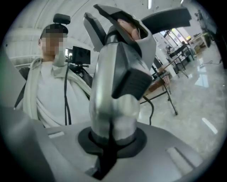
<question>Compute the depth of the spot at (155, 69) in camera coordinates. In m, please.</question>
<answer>About 0.747 metres</answer>
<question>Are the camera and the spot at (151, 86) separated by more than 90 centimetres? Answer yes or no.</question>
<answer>Yes</answer>
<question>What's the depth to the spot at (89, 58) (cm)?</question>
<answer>About 27.4 centimetres</answer>
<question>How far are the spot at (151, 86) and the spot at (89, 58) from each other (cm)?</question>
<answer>About 235.3 centimetres</answer>
